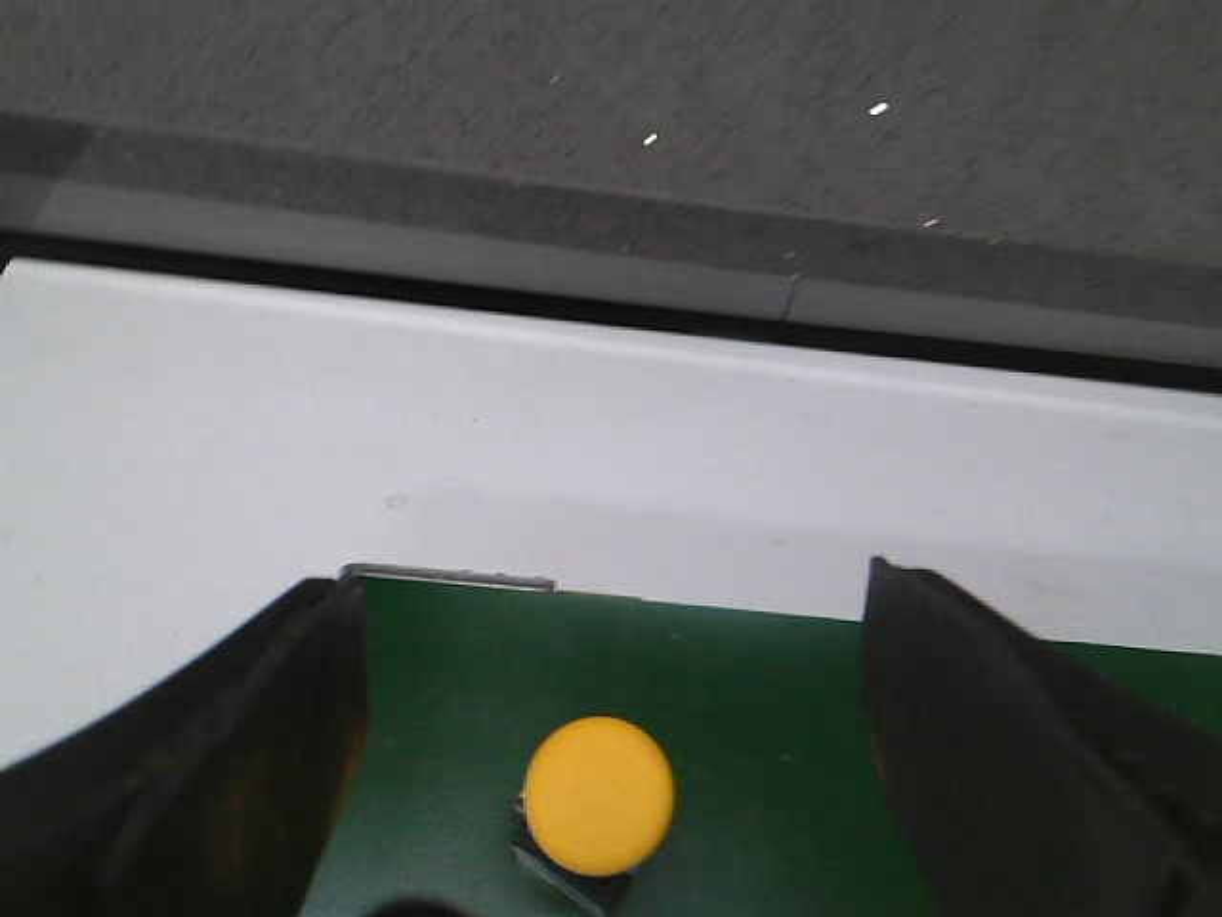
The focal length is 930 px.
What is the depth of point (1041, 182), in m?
0.439
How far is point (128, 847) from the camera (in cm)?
6.5
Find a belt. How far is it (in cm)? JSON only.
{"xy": [764, 709], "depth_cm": 32.5}
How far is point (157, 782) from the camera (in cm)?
6.9
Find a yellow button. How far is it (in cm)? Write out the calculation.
Location: (596, 795)
Endpoints: (569, 869), (628, 722)
Apparent size = √((628 - 569)² + (869 - 722)²) = 158 px
Actual size ≈ 3.8 cm
Distance = focal length · actual size / apparent size = 930 · 3.8 / 158 = 22.4 cm
